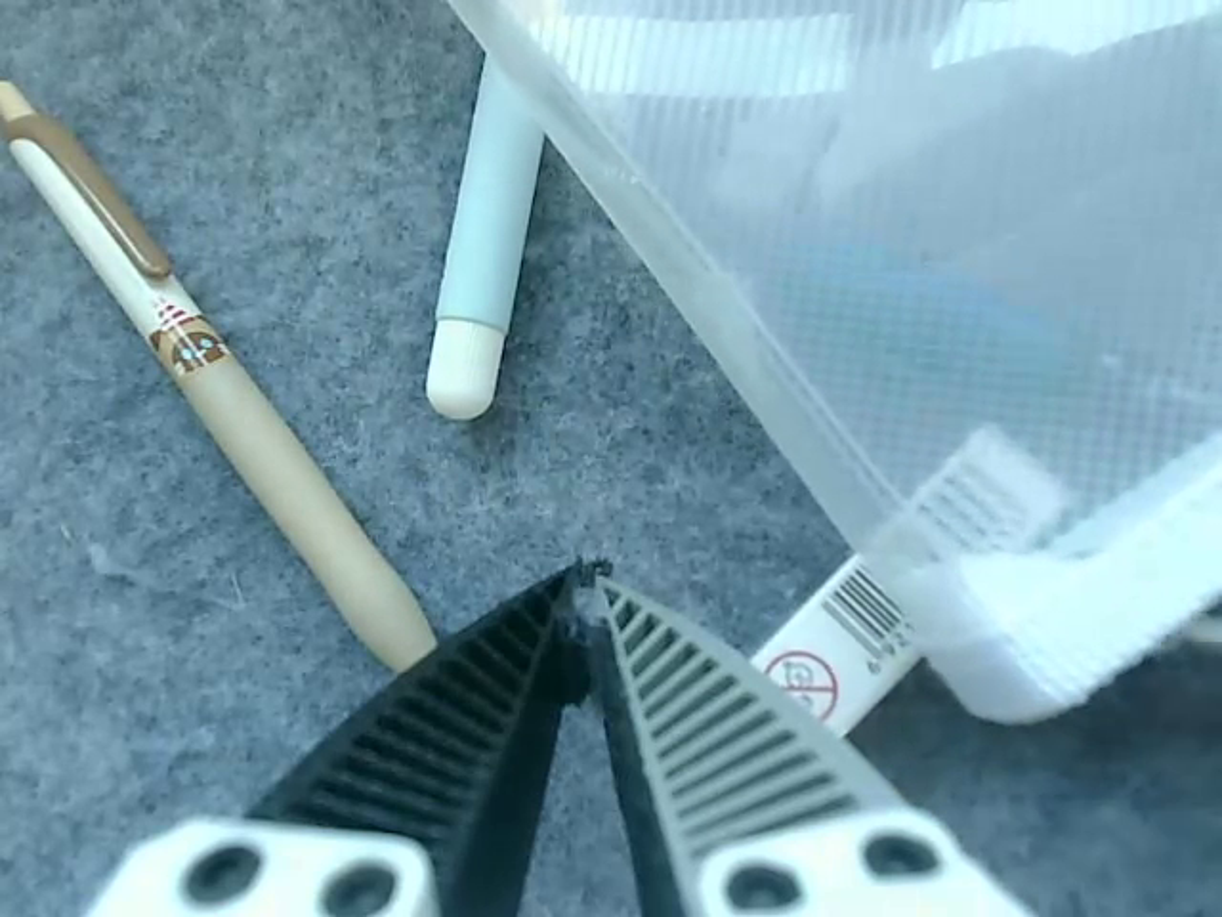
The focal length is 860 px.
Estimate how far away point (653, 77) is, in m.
0.139
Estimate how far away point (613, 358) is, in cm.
13.8
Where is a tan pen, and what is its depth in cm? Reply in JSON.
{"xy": [212, 381], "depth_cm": 14.0}
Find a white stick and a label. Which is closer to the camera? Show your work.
White stick: at (487, 228), depth ≈ 13.6 cm
Label: at (860, 631), depth ≈ 11.3 cm
Compare the depths: 11.3 < 13.6
Closer: label
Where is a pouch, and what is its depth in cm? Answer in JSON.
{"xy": [860, 247], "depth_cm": 12.9}
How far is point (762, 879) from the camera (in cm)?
7.1
